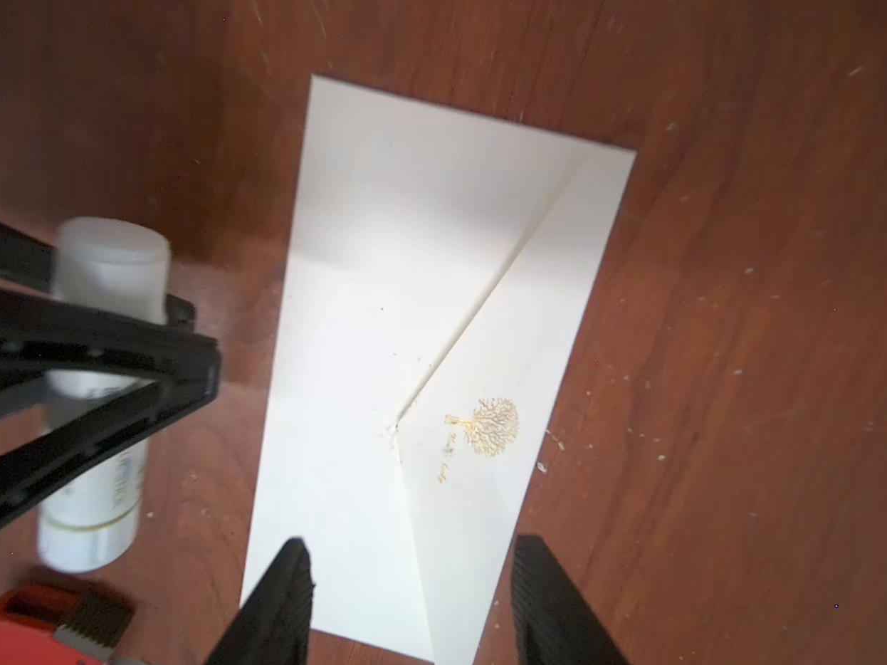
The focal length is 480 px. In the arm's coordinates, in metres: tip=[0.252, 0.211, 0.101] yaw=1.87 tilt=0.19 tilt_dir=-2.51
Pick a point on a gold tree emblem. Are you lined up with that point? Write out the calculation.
Gold tree emblem: pixel (492, 428)
Spot straight below the gripper: (422, 358)
Offset right in the picture ~ 0.027 m
Offset up in the picture ~ -0.027 m
Picture right, in the arm's axes = (cos(yaw), sin(yaw)) = (cos(1.87), sin(1.87)) = (-0.295, 0.956)
Picture up, in the arm's axes = (-sin(yaw), cos(yaw)) = (-0.956, -0.295)
Move = offset right * picture right + offset up * picture up = 0.027 * (-0.295, 0.956) + (-0.027) * (-0.956, -0.295) = (0.018, 0.034) m
Target = tip + move = (0.252, 0.211) + (0.018, 0.034) = (0.270, 0.245) m
Length of the move = sqrt(0.018**2 + 0.034**2) = 0.038 m
Lined up (within 0.02 m)? 0.038 >= 0.02, so no
